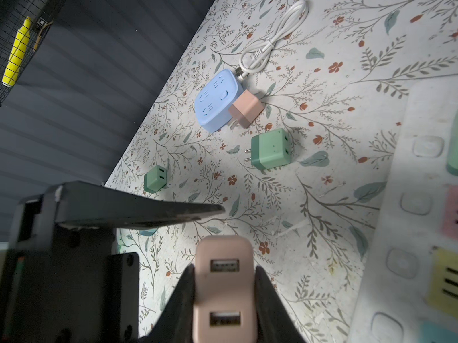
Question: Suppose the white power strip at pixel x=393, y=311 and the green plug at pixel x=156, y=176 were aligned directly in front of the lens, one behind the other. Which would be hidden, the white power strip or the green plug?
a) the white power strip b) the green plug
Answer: b)

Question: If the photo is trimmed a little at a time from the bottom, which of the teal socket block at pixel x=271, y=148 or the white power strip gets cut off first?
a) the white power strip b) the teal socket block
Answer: a)

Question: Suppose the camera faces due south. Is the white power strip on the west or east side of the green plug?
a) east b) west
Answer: b)

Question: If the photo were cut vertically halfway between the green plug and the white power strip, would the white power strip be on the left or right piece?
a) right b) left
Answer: a)

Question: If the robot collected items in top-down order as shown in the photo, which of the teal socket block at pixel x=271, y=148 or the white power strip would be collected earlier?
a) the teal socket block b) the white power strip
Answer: a)

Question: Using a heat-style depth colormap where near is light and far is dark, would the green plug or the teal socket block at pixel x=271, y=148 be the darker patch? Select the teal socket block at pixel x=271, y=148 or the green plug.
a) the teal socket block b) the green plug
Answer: b)

